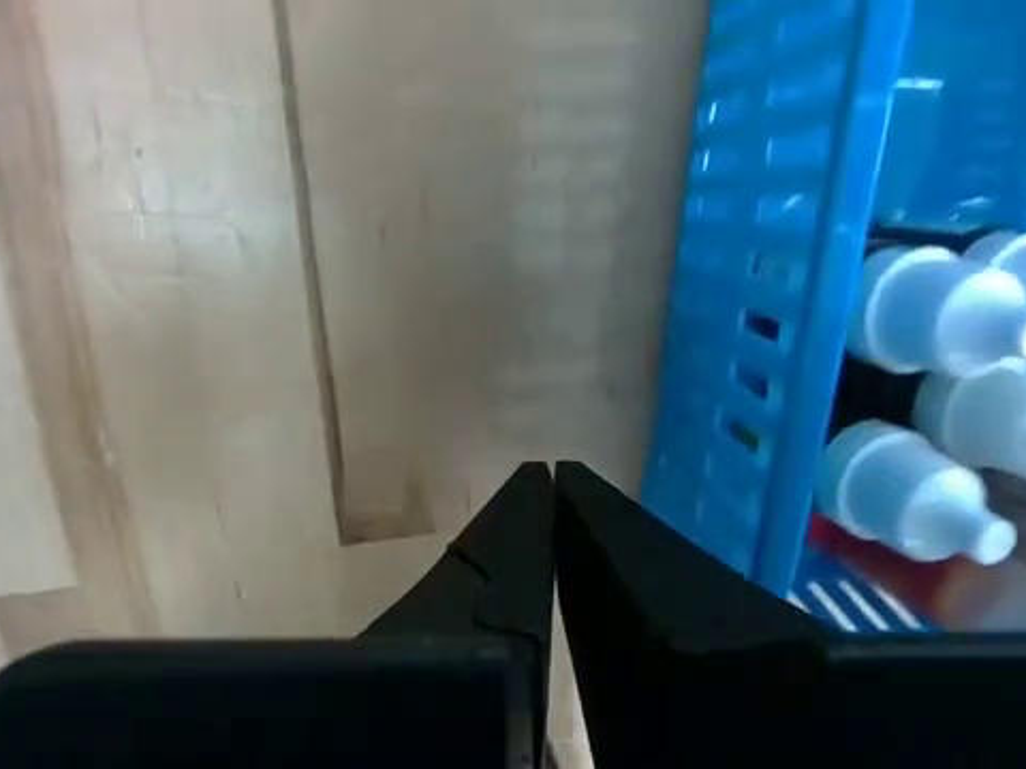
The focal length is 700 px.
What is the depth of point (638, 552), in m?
0.08
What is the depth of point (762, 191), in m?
0.10
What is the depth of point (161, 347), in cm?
11.1
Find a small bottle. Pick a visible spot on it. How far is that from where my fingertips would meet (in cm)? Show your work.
Where the fingertips would meet: at (566, 501), depth ≈ 10.9 cm
Small bottle: at (896, 494), depth ≈ 9.9 cm
Forward = object depth - fingertip depth = 9.9 - 10.9 = -1.0 cm
Right of the fingertips ≈ 4.6 cm
Down from the fingertips ≈ -0.3 cm
Distance = √(forward² + right² + down²) = √((-1.0)² + 4.6² + (-0.3)²) = 4.7 cm
